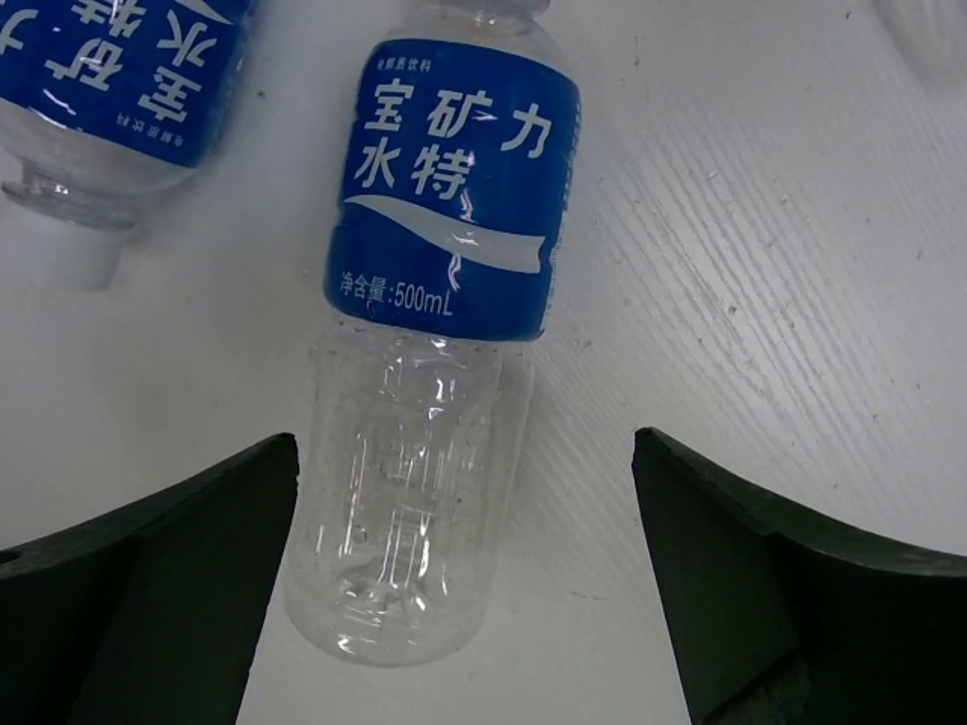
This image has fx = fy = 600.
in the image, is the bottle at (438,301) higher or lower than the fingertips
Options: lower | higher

higher

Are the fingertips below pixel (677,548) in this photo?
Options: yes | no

no

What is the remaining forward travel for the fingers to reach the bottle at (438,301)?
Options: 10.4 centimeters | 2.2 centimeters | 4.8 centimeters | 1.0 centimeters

2.2 centimeters

